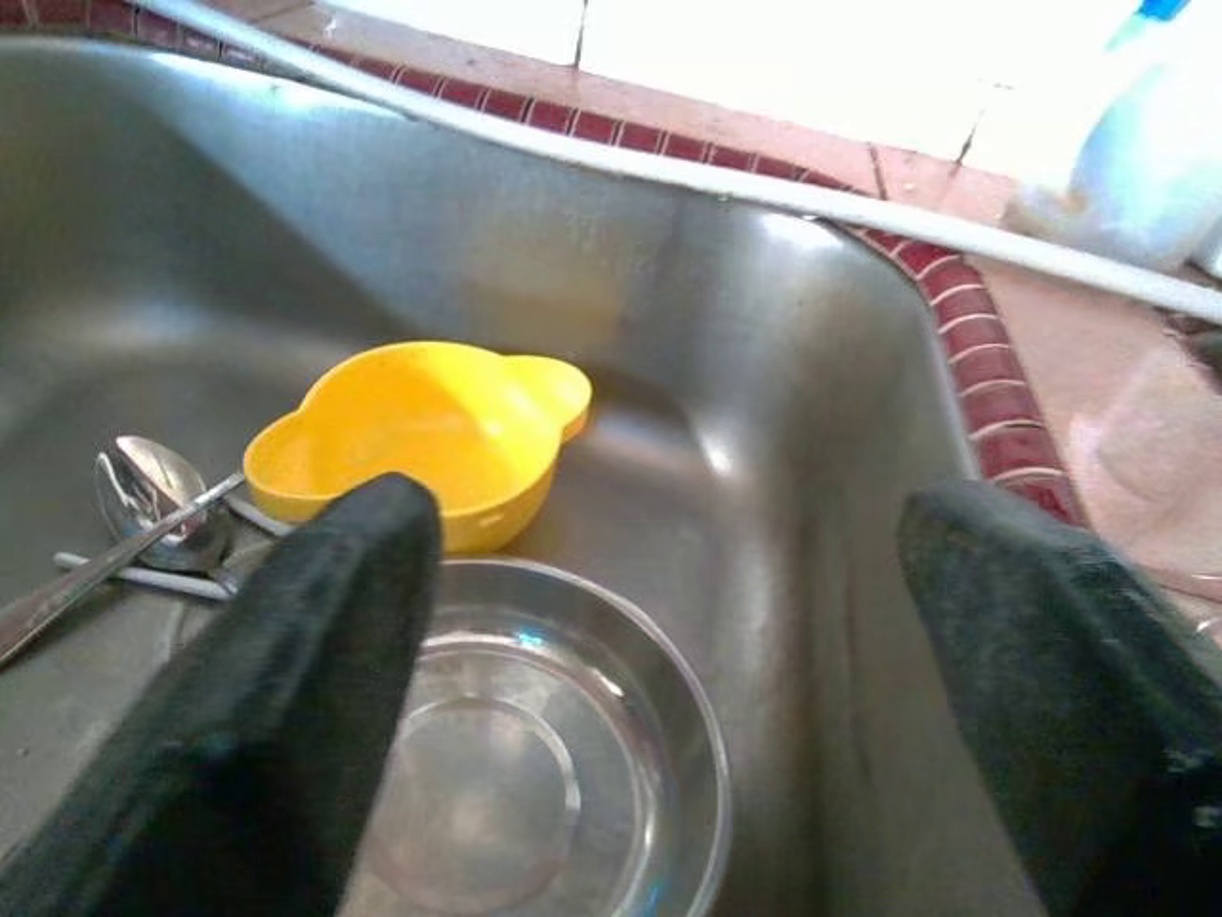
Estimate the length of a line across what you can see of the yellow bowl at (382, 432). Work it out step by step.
Actual span ~ 11.0 cm
Edges: (285, 414), (556, 466)
Apparent span = sqrt((556 - 285)**2 + (466 - 414)**2) = 276 px
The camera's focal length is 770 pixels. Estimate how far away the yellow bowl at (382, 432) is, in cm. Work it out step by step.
Distance = focal length * actual span / apparent span = 770 * 11.0 / 276 = 30.7 cm
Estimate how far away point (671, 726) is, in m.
0.27
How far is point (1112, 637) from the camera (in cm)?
6.6
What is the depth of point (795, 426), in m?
0.33
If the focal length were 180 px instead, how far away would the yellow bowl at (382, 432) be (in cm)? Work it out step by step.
Distance = focal length * actual span / apparent span = 180 * 11.0 / 276 = 7.2 cm
